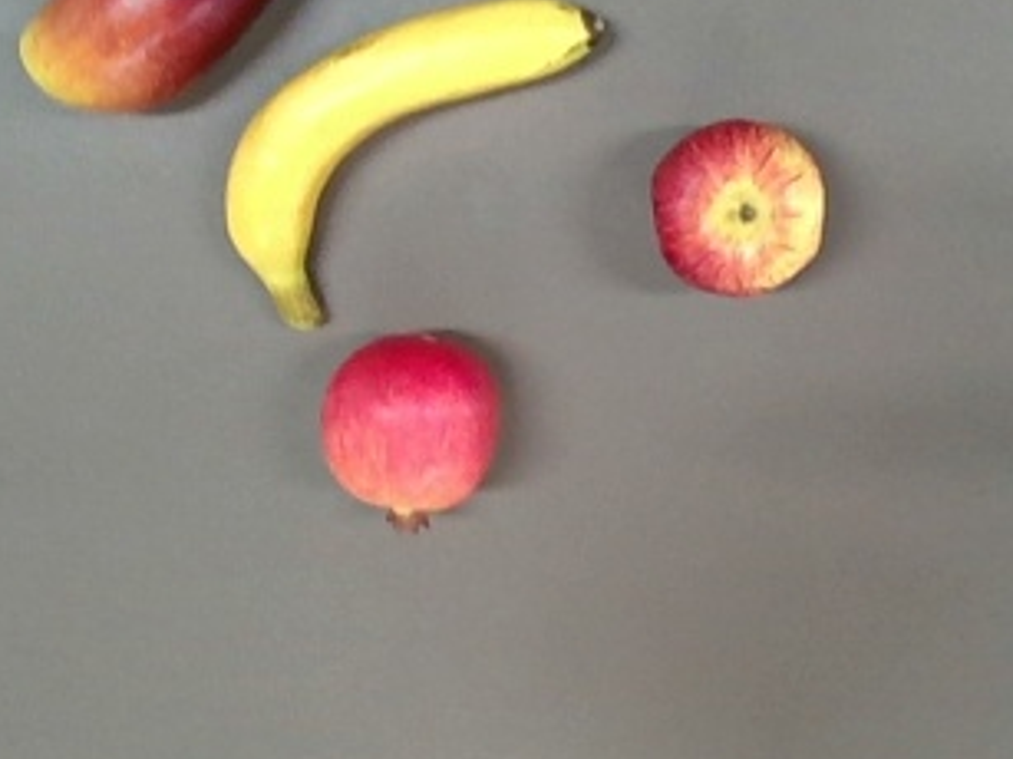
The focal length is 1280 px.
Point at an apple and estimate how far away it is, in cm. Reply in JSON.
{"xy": [737, 186], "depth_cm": 51.6}
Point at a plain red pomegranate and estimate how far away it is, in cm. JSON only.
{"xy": [407, 400], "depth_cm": 53.7}
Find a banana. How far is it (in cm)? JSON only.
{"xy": [437, 61], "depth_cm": 53.2}
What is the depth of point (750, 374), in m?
0.598
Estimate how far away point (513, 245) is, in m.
0.585
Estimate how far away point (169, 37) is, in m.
0.517
